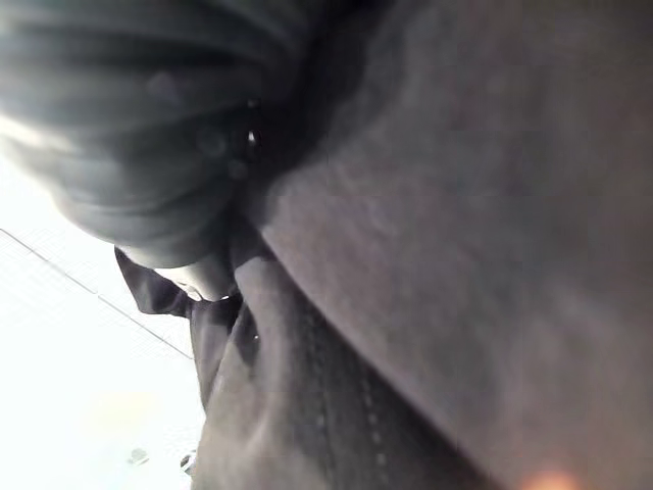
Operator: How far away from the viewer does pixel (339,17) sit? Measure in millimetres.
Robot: 66
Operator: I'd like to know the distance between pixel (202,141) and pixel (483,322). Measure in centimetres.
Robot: 6.8
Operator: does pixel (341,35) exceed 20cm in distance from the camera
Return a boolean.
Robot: False
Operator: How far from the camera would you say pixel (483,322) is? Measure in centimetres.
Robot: 6.8
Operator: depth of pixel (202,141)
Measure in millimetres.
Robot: 62
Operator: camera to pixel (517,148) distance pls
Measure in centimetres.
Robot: 6.0
